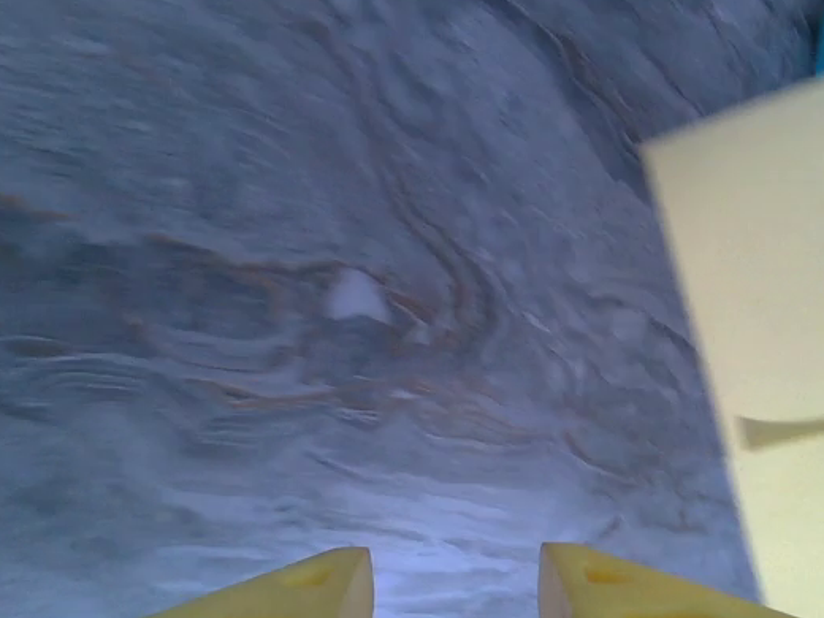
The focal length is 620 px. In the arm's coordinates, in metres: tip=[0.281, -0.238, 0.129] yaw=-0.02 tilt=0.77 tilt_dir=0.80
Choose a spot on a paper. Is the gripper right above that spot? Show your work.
Paper: at (801, 200)
Spot straight below the gripper: (244, 489)
Gap right in the image ≈ 0.132 m
Gap up in the image ≈ 0.085 m
Image right, in the arm's axes = (cos(yaw), sin(yaw)) = (cos(-0.02), sin(-0.02)) = (1.000, -0.020)
Image up, in the arm's axes = (-sin(yaw), cos(yaw)) = (0.020, 1.000)
Move = gap right × image right + gap up × image up = 0.132 × (1.000, -0.020) + 0.085 × (0.020, 1.000) = (0.134, 0.082) m
Goal = tip + move = (0.281, -0.238) + (0.134, 0.082) = (0.415, -0.156) m
Distance to move = √(0.134² + 0.082²) = 0.157 m
Lined up (within 0.02 m)? 0.157 ≥ 0.02, so no
